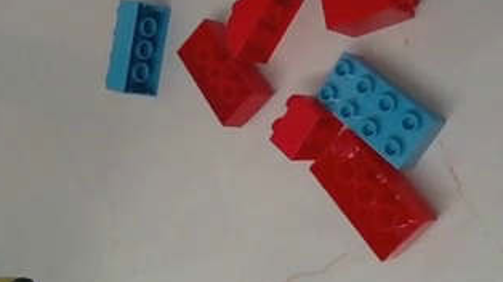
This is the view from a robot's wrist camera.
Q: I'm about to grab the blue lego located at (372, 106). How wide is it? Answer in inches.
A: 1.2in
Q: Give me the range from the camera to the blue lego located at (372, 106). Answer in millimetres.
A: 329mm
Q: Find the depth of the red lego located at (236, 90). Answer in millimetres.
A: 379mm
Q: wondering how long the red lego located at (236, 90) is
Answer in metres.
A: 0.066m
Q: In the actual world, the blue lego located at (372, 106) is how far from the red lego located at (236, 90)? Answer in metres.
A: 0.089m
